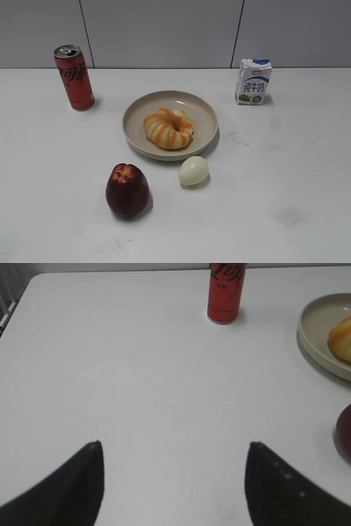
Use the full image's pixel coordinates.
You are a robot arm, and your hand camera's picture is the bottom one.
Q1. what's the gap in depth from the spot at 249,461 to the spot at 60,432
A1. 29.4 cm.

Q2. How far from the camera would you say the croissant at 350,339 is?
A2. 44.9 cm.

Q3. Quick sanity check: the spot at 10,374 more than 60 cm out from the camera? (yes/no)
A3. No.

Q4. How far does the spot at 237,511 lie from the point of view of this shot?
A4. 34.0 cm.

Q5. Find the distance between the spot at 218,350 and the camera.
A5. 51.0 cm.

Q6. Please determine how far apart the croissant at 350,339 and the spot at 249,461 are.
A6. 42.0 cm.

